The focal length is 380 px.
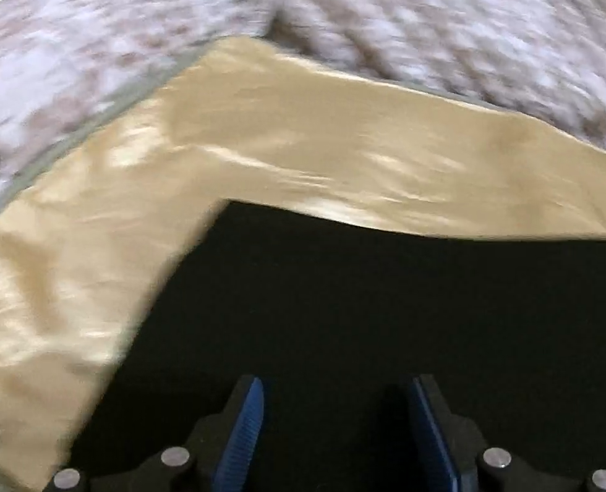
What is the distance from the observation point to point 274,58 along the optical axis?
0.389m

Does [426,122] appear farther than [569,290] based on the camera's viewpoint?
Yes

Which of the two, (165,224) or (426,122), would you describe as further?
(426,122)

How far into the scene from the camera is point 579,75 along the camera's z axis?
1.155 ft

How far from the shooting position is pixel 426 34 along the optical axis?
0.395m

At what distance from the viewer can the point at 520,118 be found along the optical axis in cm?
36.7

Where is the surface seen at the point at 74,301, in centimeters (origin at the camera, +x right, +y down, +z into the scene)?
(-10.3, 2.2, 14.7)

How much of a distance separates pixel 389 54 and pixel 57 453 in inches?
18.94

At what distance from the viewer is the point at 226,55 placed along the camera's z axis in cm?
35.9

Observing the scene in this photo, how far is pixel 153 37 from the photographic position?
29.1cm

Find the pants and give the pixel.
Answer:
(463, 323)

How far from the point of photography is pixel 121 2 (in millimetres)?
257

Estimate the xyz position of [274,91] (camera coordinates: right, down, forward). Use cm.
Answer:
(-2.9, -14.9, 34.4)

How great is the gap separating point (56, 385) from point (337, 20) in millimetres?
463

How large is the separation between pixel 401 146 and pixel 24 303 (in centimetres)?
27.3

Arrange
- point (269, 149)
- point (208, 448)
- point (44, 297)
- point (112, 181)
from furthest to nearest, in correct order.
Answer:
1. point (269, 149)
2. point (112, 181)
3. point (44, 297)
4. point (208, 448)

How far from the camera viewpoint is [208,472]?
2.69 inches

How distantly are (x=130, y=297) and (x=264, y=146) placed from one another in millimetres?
153
